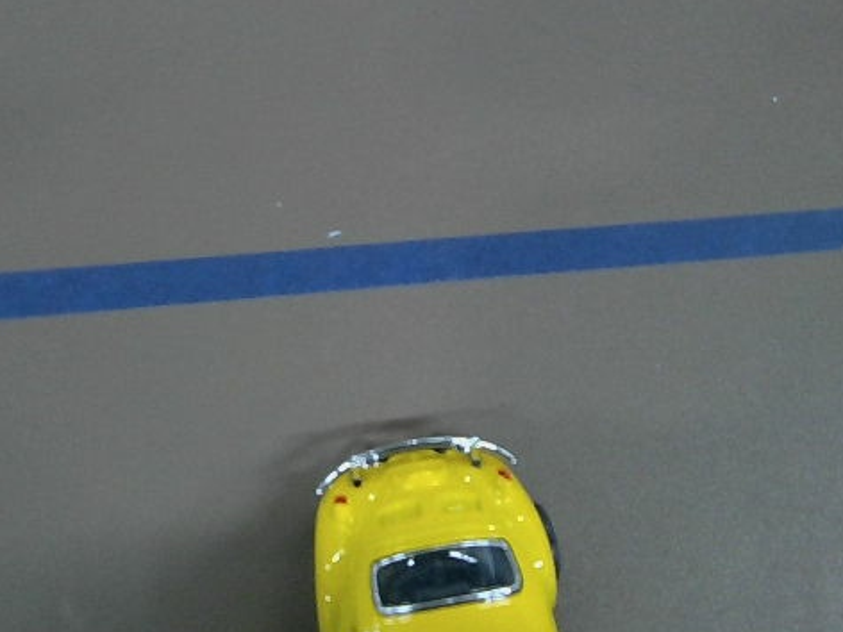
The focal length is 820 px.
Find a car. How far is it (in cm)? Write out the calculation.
Pixel: (436, 547)
Opposite edges: (317, 604), (555, 579)
Size in the image = √((555 − 317)² + (604 − 579)²) = 239 px
Real size ≈ 4.3 cm
Distance = focal length × real size ÷ size in the image = 820 × 4.3 ÷ 239 = 14.8 cm
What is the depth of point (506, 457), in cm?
18.1
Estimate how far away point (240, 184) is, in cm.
18.7
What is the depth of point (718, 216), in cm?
19.5
